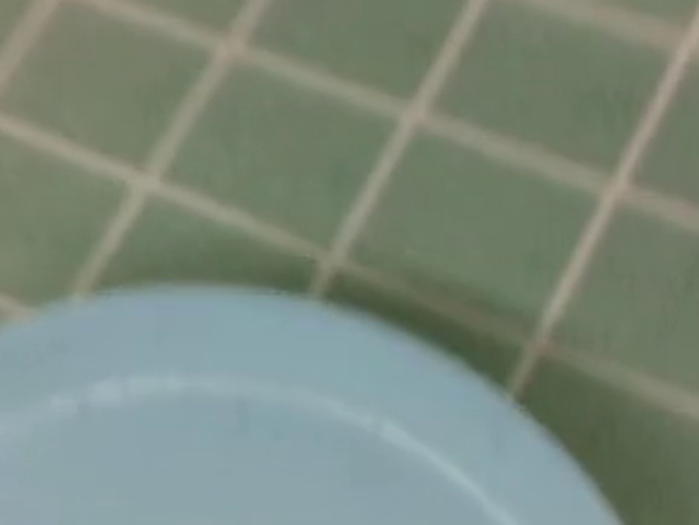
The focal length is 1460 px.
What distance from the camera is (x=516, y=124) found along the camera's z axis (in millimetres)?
340

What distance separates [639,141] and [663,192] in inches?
0.54

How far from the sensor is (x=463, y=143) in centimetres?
33.9

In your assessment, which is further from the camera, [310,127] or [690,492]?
[310,127]

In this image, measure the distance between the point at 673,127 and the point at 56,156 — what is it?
0.142 metres

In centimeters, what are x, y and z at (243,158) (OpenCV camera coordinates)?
(-2.5, -2.4, 34.2)

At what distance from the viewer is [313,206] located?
335 mm

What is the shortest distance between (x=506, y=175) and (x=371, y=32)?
0.050m

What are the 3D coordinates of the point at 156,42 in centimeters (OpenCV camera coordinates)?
(-4.7, -5.3, 36.0)

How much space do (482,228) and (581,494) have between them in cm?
7.1

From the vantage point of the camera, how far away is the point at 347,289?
12.81 inches

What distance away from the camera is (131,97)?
353 mm

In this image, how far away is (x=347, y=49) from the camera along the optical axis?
35.3cm

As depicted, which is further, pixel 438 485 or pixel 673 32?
pixel 673 32

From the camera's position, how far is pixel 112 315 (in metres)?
0.306

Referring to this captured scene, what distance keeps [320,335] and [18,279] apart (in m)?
0.076

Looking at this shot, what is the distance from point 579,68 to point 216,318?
10.5 centimetres

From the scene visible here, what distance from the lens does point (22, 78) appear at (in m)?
0.358

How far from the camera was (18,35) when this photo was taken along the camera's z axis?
364mm

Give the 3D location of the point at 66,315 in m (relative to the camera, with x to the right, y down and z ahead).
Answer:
(-0.060, 0.011, 0.305)
